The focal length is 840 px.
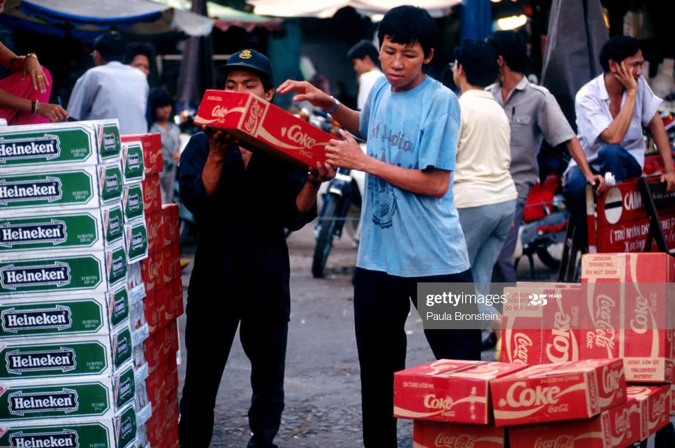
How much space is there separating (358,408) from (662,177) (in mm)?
2657

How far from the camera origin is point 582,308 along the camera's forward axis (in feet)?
10.7

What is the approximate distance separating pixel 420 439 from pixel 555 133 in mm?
3435

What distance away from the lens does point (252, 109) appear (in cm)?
321

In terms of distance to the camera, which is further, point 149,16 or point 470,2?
point 149,16

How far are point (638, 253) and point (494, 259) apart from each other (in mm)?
2257

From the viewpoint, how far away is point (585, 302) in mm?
3270

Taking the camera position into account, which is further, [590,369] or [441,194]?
[441,194]

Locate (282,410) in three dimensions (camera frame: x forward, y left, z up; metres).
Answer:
(3.93, 0.26, -0.87)

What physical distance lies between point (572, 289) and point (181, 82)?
417 inches

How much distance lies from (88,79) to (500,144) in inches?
150

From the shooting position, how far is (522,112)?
594 cm

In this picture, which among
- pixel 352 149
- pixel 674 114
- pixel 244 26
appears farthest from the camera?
pixel 244 26

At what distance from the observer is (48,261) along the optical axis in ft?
9.97

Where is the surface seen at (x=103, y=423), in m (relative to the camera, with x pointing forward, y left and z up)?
(3.05, 0.85, -0.72)

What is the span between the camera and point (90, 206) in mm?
3014

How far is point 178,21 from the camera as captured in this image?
1069cm

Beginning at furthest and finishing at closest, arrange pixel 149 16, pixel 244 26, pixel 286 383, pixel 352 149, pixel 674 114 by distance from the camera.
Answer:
pixel 244 26 > pixel 149 16 > pixel 674 114 > pixel 286 383 > pixel 352 149

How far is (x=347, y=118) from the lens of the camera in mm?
3895

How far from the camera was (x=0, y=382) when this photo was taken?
307cm

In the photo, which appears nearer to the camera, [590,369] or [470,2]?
[590,369]

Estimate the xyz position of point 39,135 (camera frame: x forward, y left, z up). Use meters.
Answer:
(3.01, 1.06, 0.32)

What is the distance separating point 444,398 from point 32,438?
1.51 metres
